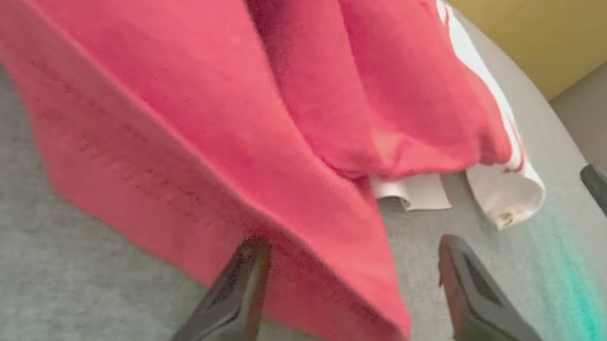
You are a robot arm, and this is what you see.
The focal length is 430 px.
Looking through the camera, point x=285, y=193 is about 10.6 centimetres away.
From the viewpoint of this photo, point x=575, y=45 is 73.0 centimetres away.
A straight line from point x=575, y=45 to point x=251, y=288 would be 84.6 centimetres long.
